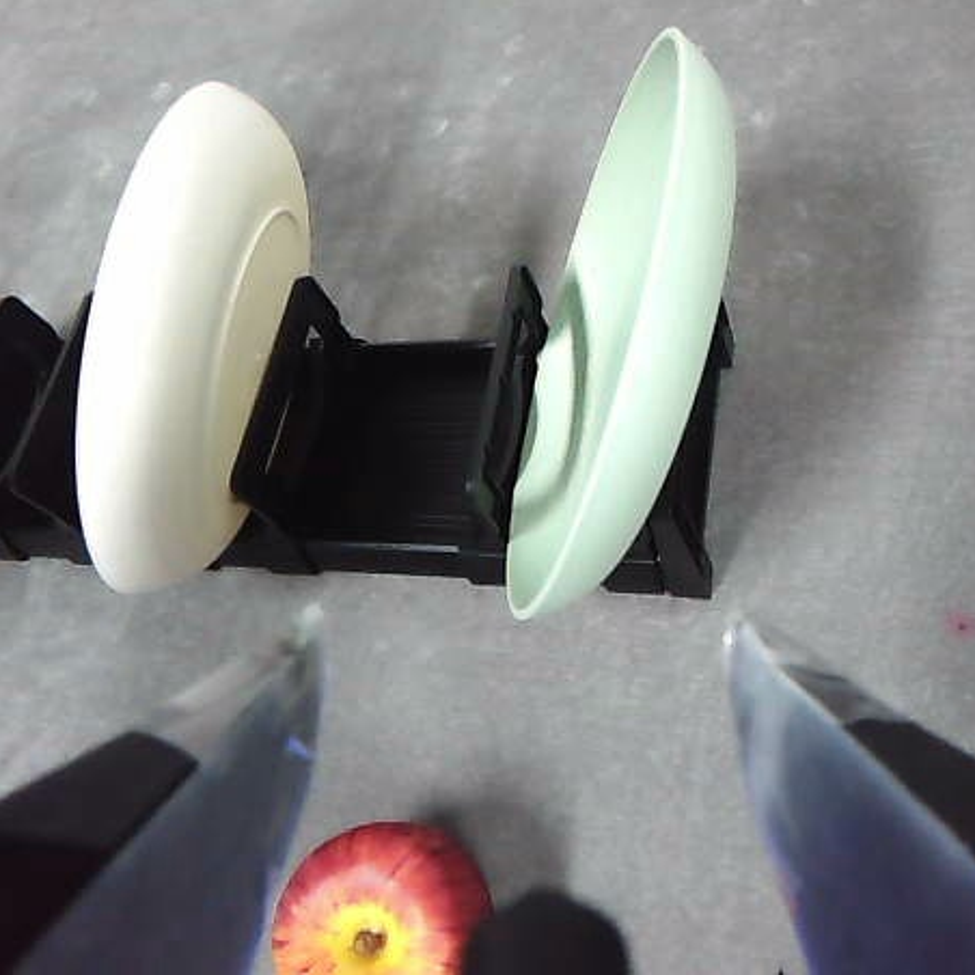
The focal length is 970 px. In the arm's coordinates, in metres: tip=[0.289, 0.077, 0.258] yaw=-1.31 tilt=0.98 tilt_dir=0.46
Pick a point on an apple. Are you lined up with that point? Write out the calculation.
Apple: at (387, 898)
Going straight down, the gripper lands at: (737, 937)
Error right in the image ≈ -0.099 m
Error up in the image ≈ 0.007 m
Image right, in the arm's axes = (cos(yaw), sin(yaw)) = (cos(-1.31), sin(-1.31)) = (0.258, -0.966)
Image up, in the arm's axes = (-sin(yaw), cos(yaw)) = (0.966, 0.258)
Move = error right * image right + error up * image up = -0.099 * (0.258, -0.966) + 0.007 * (0.966, 0.258) = (-0.019, 0.097) m
Target = tip + move = (0.289, 0.077) + (-0.019, 0.097) = (0.270, 0.174) m
Length of the move = sqrt((-0.019)^2 + 0.097^2) = 0.099 m
Lined up (within 0.02 m)? 0.099 >= 0.02, so no
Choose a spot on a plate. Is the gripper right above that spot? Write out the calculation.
Plate: at (208, 242)
Going straight down, the gripper lands at: (737, 937)
Error right in the image ≈ -0.126 m
Error up in the image ≈ 0.180 m
Image right, in the arm's axes = (cos(yaw), sin(yaw)) = (cos(-1.31), sin(-1.31)) = (0.258, -0.966)
Image up, in the arm's axes = (-sin(yaw), cos(yaw)) = (0.966, 0.258)
Move = error right * image right + error up * image up = -0.126 * (0.258, -0.966) + 0.180 * (0.966, 0.258) = (0.141, 0.168) m
Target = tip + move = (0.289, 0.077) + (0.141, 0.168) = (0.430, 0.245) m
Length of the move = sqrt(0.141^2 + 0.168^2) = 0.219 m
Lined up (within 0.02 m)? 0.219 >= 0.02, so no
